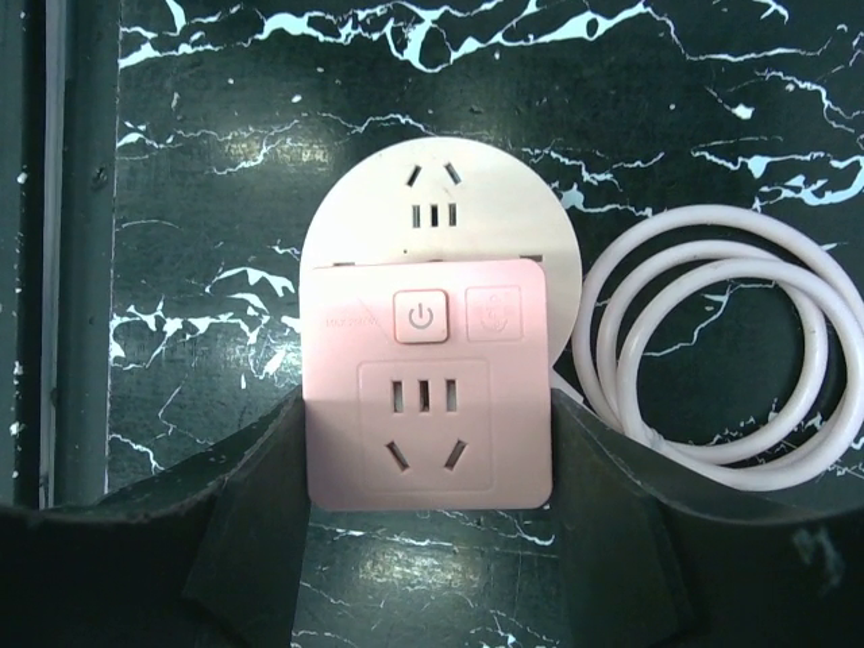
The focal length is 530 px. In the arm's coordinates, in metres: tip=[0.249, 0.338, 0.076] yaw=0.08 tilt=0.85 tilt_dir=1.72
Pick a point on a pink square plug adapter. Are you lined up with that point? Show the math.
Pink square plug adapter: pixel (427, 354)
Going straight down, the gripper lands at: (431, 398)
Offset right in the image ≈ 0.001 m
Offset up in the image ≈ 0.014 m
Image right, in the arm's axes = (cos(yaw), sin(yaw)) = (cos(0.08), sin(0.08)) = (0.997, 0.080)
Image up, in the arm's axes = (-sin(yaw), cos(yaw)) = (-0.080, 0.997)
Move = offset right · image right + offset up · image up = 0.001 · (0.997, 0.080) + 0.014 · (-0.080, 0.997) = (0.000, 0.014) m
Target = tip + move = (0.249, 0.338) + (0.000, 0.014) = (0.249, 0.352) m
Length of the move = √(0.000² + 0.014²) = 0.014 m
Lined up (within 0.02 m)? 0.014 < 0.02, so yes
